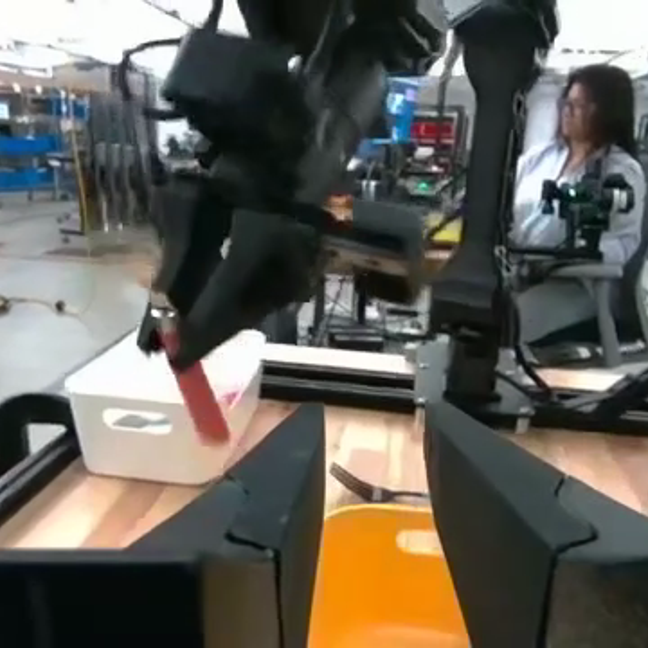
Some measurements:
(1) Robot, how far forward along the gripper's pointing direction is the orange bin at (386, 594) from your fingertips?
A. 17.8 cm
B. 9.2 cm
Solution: A.
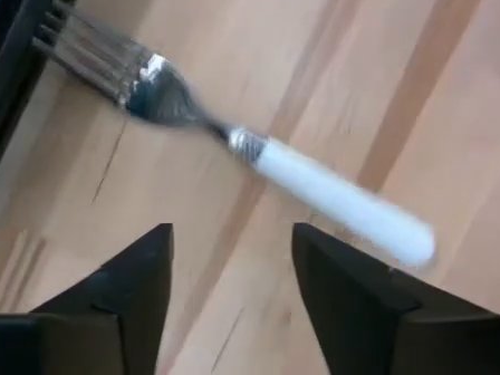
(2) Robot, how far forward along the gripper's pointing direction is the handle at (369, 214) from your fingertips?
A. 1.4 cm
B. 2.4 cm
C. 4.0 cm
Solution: B.
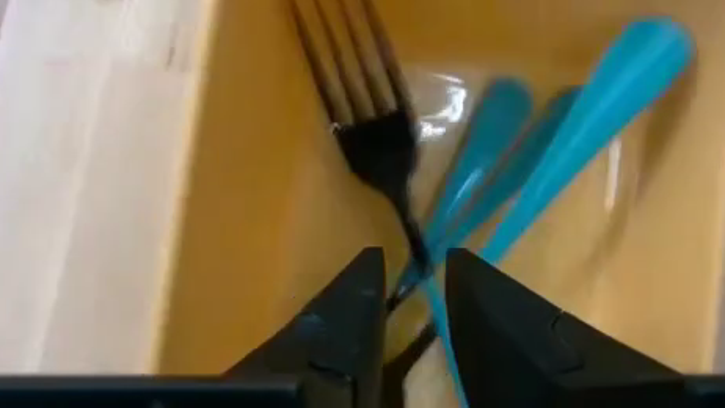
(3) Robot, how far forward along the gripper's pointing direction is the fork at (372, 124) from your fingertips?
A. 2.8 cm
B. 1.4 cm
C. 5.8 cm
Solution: C.
